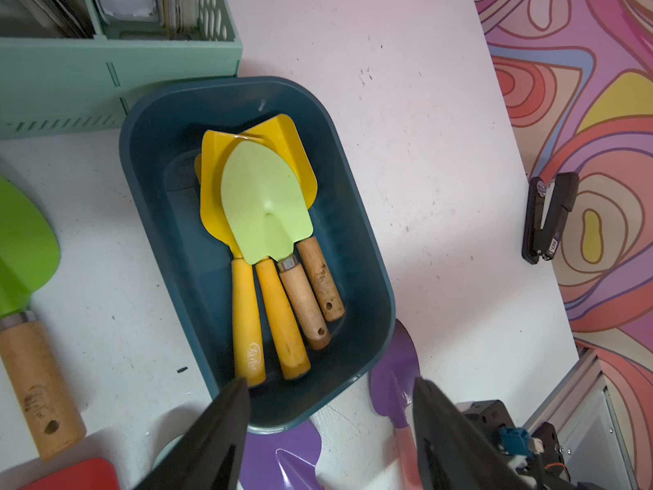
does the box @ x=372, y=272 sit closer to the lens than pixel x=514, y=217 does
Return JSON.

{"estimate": true}

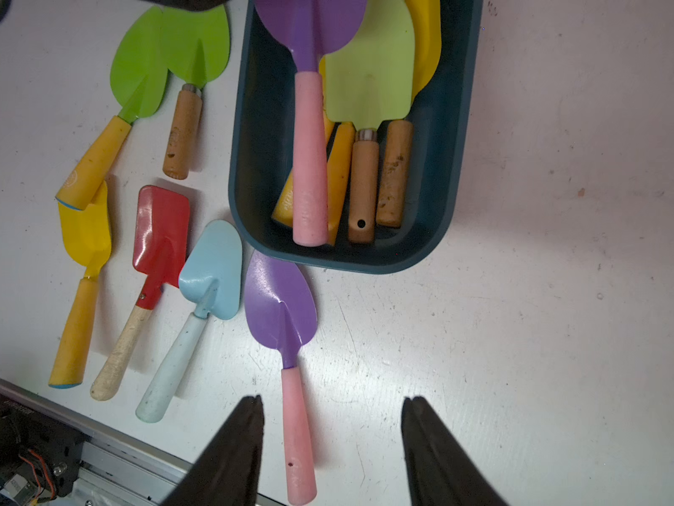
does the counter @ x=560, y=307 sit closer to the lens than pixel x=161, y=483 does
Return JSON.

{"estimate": true}

